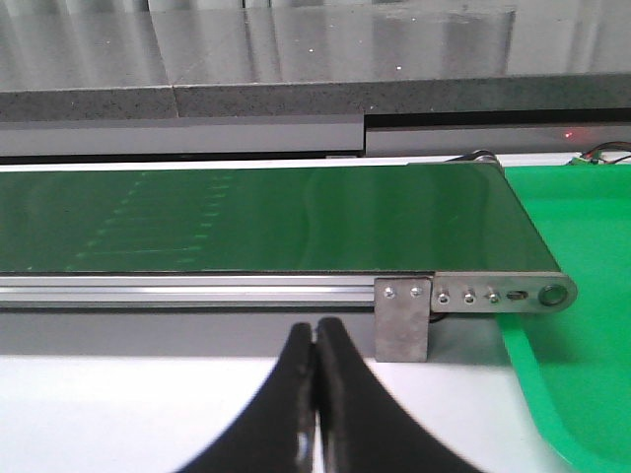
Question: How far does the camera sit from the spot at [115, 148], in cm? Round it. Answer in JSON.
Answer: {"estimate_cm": 61}

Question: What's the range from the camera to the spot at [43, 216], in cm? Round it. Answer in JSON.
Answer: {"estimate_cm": 37}

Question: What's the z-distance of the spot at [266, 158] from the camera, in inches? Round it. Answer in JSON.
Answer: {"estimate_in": 24}

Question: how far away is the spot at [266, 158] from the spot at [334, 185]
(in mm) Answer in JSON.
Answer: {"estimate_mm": 245}

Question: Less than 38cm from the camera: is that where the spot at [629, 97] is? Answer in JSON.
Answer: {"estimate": false}

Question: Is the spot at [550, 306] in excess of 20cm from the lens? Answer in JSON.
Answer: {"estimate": true}

